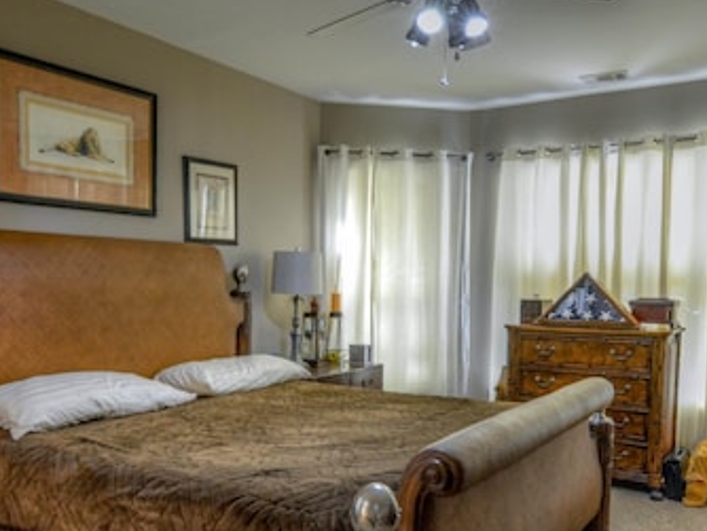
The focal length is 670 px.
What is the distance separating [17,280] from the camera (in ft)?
10.1

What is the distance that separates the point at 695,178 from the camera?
15.6 ft

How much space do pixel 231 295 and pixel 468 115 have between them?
8.22ft

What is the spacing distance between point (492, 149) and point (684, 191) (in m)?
1.44

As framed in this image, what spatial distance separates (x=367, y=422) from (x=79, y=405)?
1206mm

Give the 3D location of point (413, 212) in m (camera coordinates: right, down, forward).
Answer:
(0.47, -0.40, 5.44)

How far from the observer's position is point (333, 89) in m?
5.15

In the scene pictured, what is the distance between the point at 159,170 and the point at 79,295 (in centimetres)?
102

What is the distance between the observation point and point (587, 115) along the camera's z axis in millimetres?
5191

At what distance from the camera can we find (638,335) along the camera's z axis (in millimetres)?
4273

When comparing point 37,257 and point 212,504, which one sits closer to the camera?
point 212,504

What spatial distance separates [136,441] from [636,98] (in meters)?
4.25

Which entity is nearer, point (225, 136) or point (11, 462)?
point (11, 462)

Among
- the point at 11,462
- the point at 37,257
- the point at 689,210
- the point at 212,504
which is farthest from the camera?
the point at 689,210

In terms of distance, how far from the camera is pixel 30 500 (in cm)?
222

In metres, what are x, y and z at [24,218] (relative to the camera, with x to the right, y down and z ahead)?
(-1.64, -0.22, 3.33)

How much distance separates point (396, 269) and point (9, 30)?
3.13m

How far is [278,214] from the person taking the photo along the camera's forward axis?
4955mm

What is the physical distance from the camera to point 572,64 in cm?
448

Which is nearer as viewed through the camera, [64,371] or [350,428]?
[350,428]

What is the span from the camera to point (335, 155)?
17.7ft

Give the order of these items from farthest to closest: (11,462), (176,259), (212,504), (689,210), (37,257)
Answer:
(689,210) → (176,259) → (37,257) → (11,462) → (212,504)

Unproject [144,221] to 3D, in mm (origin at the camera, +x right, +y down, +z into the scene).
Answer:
(-1219, -248, 3927)
